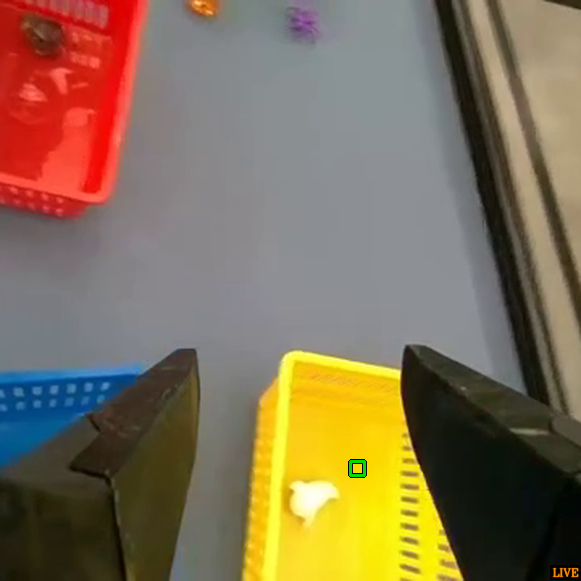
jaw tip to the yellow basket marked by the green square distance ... 21.8 cm.
